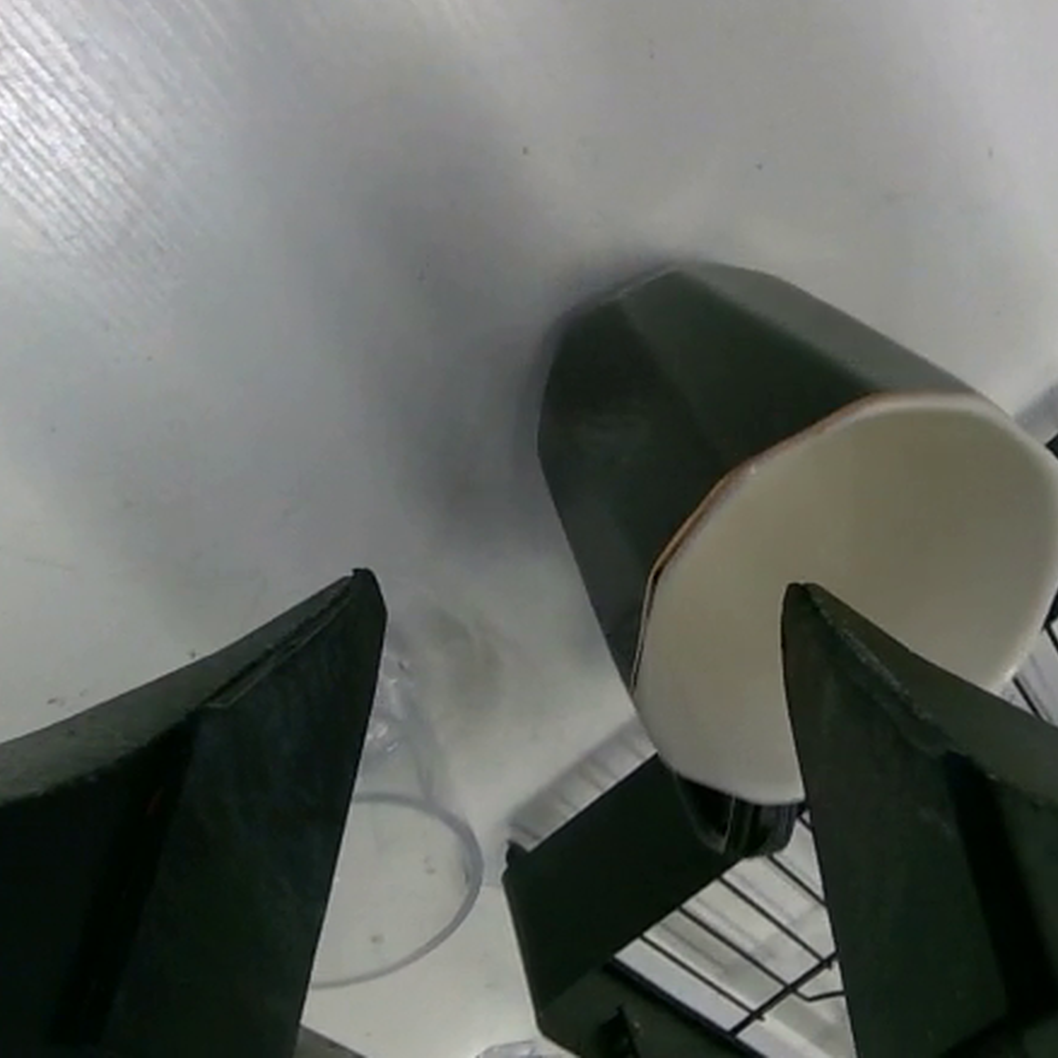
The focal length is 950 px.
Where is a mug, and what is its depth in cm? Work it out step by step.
Pixel: (745, 444)
Edges: (596, 611), (974, 393)
Size in pixels = √((974 - 596)² + (611 - 393)²) = 436 px
Real size ≈ 7.1 cm
Depth = focal length × real size / size in pixels = 950 × 7.1 / 436 = 15.5 cm
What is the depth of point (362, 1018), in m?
0.343
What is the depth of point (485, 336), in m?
0.234
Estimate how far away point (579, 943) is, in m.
0.259
